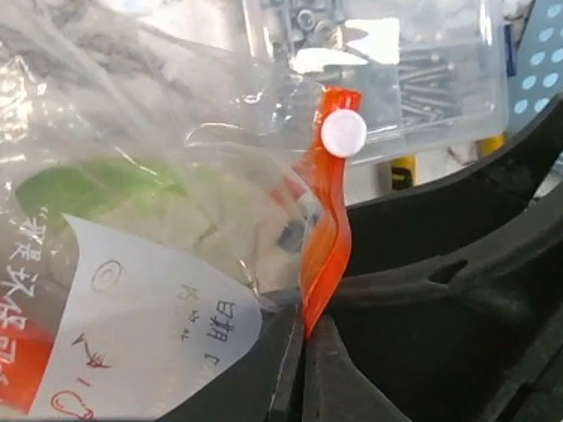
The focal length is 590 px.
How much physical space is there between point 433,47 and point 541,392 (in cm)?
23.0

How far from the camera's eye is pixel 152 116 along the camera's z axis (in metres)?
0.270

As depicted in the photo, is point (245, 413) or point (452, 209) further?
point (452, 209)

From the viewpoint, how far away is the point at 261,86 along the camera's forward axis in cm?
28.6

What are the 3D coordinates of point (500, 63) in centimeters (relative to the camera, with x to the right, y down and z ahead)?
(11.3, -7.5, 29.9)

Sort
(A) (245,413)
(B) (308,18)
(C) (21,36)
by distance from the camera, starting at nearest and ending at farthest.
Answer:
(A) (245,413) → (C) (21,36) → (B) (308,18)

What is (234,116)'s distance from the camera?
0.284m

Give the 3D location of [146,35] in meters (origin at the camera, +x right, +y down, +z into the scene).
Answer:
(-0.058, -0.076, 0.266)

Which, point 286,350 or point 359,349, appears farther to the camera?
point 359,349

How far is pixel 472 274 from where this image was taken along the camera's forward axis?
12.7 cm

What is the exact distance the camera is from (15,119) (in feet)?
0.815

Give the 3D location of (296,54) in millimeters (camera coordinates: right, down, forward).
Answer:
(8, -75, 290)

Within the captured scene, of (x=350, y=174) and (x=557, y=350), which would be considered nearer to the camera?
(x=557, y=350)

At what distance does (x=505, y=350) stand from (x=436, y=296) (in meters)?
0.021

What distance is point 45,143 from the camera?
0.842 feet

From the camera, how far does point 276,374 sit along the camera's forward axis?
0.097 m

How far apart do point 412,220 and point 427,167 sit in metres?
0.132

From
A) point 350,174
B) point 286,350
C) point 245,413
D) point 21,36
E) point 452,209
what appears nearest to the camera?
point 245,413

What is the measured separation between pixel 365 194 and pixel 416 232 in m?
0.107

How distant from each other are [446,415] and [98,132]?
0.189 metres

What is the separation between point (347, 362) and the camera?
104mm

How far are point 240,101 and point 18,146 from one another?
0.098 meters

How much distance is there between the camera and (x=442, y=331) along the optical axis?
0.136m
